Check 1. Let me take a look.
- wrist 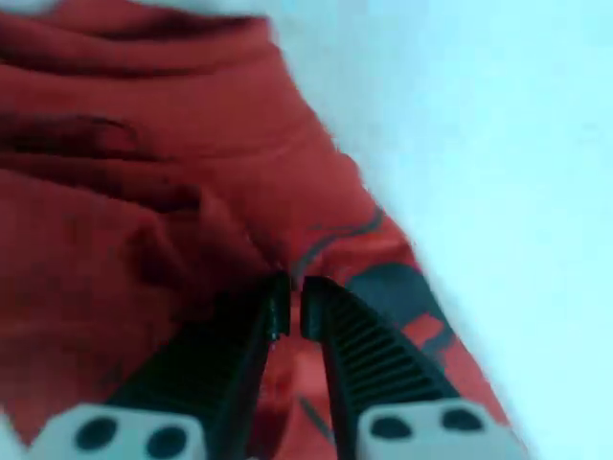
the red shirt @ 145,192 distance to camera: 4.9 inches.
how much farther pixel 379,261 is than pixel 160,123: 0.9 inches.
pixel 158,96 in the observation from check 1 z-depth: 4.6 inches.
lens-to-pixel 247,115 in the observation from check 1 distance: 4.8 inches.
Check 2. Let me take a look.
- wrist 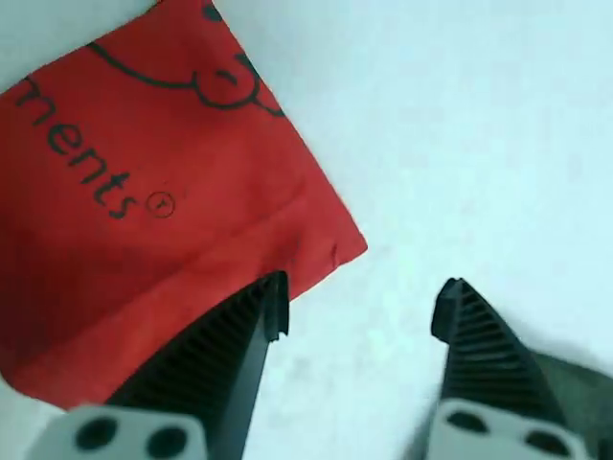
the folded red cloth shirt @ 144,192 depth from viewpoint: 8.3 inches.
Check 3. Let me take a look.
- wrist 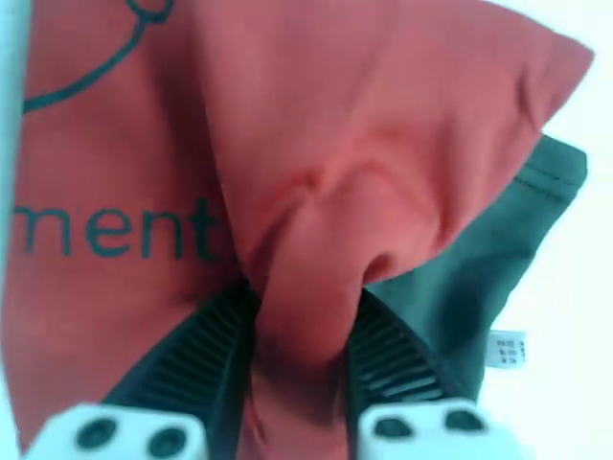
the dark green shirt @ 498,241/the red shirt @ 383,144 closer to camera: The red shirt.
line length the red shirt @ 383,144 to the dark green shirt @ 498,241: 2.6 inches.
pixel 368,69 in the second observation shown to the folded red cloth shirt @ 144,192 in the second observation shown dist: 5.0 inches.
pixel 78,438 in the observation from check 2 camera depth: 2.8 inches.
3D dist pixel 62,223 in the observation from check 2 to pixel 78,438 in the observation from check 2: 6.4 inches.
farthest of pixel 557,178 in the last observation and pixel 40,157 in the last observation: Pixel 557,178 in the last observation.
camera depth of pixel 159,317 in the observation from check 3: 5.2 inches.
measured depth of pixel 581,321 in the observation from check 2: 10.4 inches.
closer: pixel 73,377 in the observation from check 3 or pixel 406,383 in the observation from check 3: Pixel 406,383 in the observation from check 3.
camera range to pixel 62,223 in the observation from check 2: 8.1 inches.
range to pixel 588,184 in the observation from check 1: 5.8 inches.
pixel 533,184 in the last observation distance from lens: 6.2 inches.
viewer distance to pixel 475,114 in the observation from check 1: 5.4 inches.
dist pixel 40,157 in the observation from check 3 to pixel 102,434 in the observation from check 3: 3.3 inches.
